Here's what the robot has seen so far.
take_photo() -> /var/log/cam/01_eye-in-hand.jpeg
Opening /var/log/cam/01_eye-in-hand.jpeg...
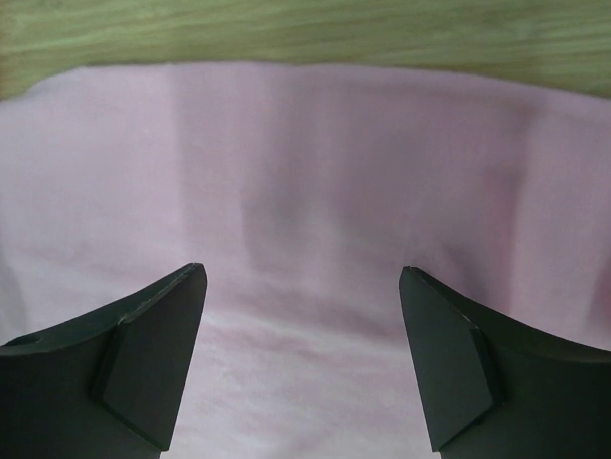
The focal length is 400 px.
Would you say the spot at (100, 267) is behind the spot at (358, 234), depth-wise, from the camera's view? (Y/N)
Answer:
Y.
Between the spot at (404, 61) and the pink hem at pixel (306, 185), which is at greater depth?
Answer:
The pink hem at pixel (306, 185).
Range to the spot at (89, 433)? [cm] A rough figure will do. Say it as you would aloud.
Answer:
Seven centimetres.
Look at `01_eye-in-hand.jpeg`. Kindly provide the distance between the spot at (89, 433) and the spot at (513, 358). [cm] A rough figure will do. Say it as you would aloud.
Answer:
Eight centimetres.
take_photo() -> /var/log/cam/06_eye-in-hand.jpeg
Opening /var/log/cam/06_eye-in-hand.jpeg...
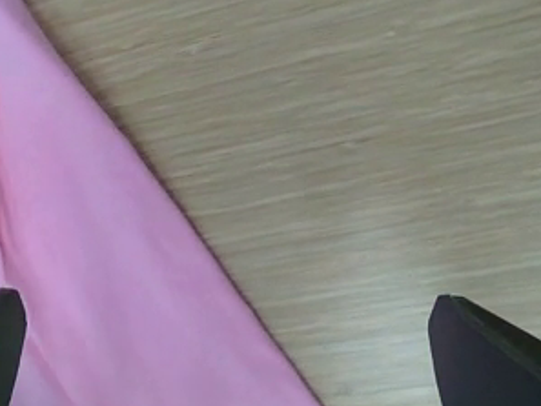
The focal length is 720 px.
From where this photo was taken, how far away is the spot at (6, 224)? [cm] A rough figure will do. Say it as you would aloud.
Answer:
Forty-one centimetres.
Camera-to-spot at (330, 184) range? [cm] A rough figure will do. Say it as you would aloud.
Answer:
Thirty-seven centimetres.
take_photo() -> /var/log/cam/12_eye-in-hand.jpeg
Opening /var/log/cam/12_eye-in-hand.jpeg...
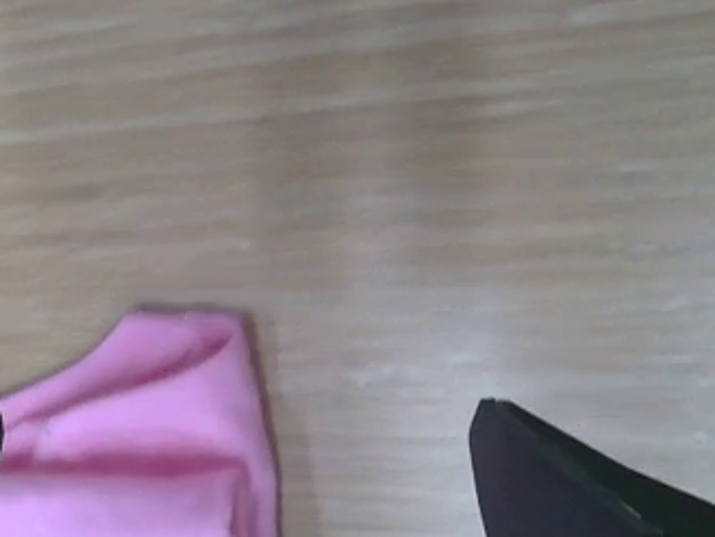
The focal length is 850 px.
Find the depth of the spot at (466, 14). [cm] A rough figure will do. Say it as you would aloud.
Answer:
Twenty-six centimetres.
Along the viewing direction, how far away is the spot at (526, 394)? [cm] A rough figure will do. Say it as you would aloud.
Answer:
Twenty-seven centimetres.
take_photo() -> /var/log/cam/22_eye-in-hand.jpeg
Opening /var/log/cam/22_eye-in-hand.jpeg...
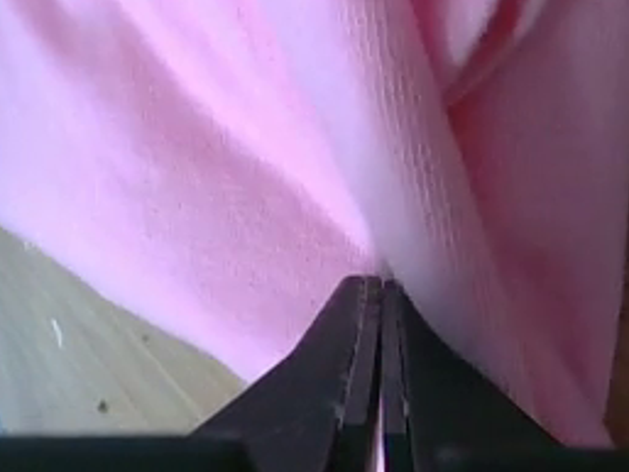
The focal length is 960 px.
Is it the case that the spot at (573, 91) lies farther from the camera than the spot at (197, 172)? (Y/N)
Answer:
N.
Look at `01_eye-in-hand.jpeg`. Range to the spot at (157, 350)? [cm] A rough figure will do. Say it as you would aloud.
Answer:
Ten centimetres.
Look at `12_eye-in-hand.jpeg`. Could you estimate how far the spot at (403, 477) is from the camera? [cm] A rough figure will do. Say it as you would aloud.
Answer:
Twenty-nine centimetres.
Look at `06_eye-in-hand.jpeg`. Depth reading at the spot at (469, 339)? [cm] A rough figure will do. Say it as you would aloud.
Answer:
Thirteen centimetres.
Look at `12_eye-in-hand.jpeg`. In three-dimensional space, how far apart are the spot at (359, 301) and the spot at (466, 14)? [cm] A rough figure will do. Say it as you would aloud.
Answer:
Nine centimetres.
